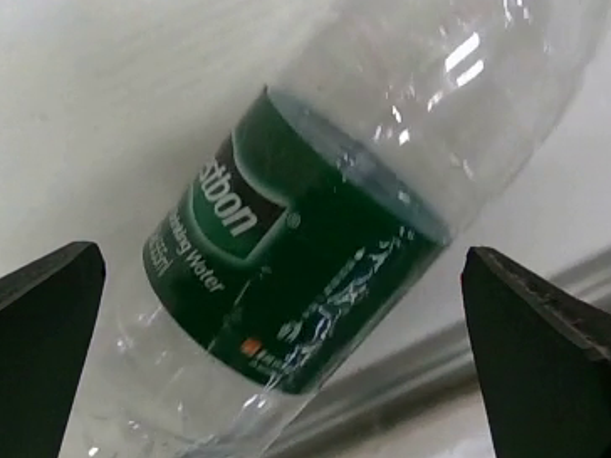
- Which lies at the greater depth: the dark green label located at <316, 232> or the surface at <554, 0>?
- the surface at <554, 0>
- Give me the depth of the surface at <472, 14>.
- 184 mm
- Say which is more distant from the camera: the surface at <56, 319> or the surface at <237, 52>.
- the surface at <237, 52>
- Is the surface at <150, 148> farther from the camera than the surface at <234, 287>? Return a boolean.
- true
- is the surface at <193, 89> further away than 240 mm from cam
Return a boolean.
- false
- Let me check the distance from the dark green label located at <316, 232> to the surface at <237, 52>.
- 70 mm
